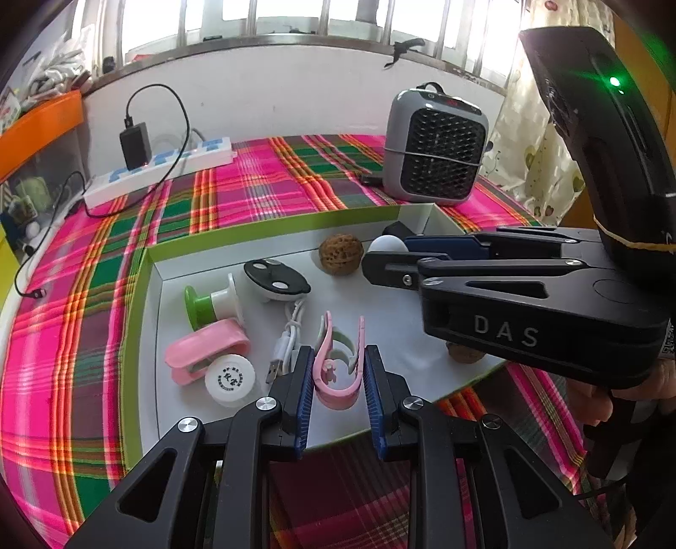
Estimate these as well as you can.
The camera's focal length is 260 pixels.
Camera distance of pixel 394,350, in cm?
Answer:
15.4 centimeters
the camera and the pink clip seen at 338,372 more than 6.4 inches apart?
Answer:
Nope
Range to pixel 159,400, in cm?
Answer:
11.2 centimeters
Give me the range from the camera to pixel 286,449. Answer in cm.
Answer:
6.5 centimeters
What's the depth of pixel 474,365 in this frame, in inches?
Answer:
5.9 inches
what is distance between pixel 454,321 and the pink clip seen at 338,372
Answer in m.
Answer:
0.068 meters
